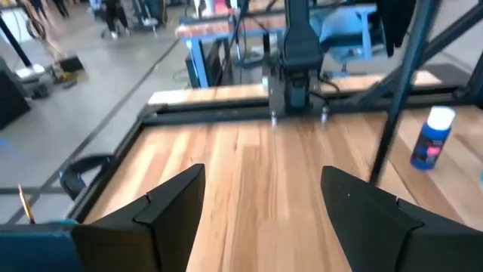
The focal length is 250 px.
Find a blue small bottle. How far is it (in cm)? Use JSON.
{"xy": [432, 137], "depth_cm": 35.1}
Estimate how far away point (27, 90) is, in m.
2.97
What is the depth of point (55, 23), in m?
4.43
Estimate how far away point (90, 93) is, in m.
3.02
